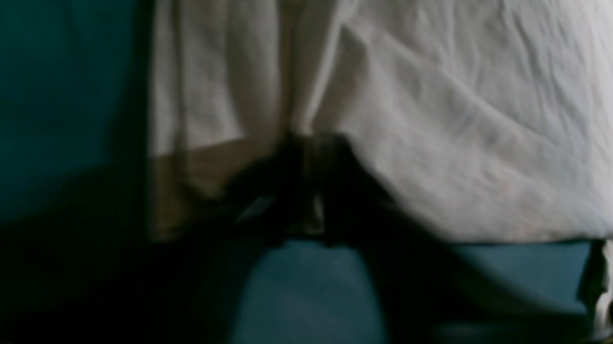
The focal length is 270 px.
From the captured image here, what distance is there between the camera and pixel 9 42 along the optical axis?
0.073 metres

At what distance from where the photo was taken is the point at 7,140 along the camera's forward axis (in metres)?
0.072

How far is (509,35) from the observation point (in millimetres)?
150

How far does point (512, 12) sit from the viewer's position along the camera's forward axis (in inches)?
6.10

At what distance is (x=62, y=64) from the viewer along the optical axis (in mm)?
76

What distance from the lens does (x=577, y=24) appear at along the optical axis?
18.7cm

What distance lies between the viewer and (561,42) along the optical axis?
178 millimetres
